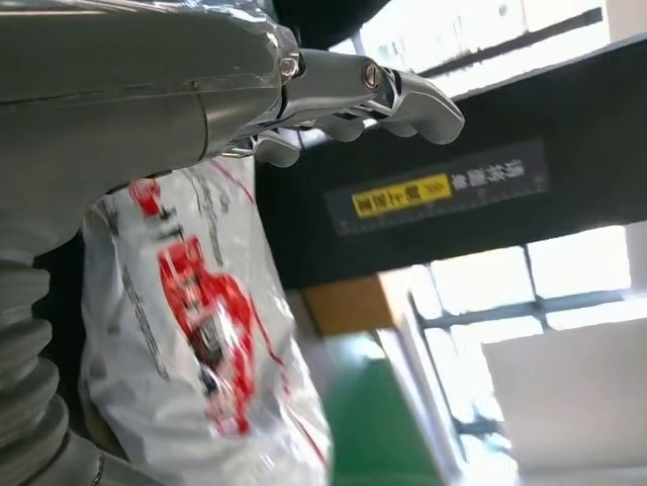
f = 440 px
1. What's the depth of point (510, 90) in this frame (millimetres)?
367 millimetres.
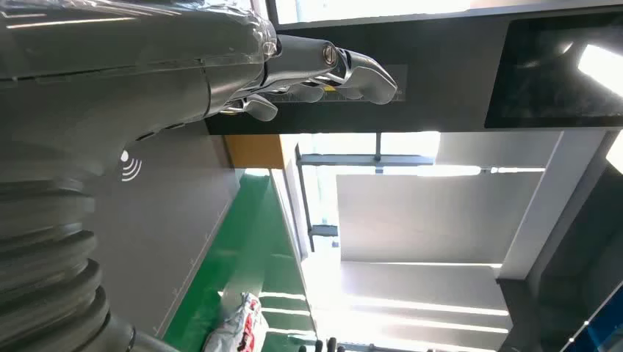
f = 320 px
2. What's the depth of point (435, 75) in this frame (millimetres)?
407 millimetres.
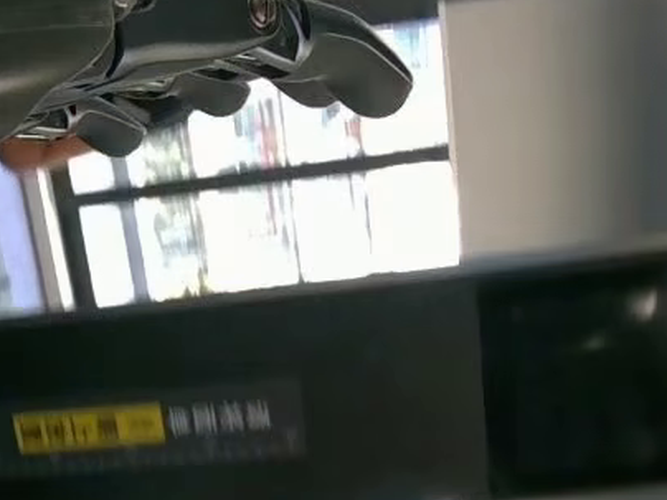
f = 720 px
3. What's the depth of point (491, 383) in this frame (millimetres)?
454 millimetres.
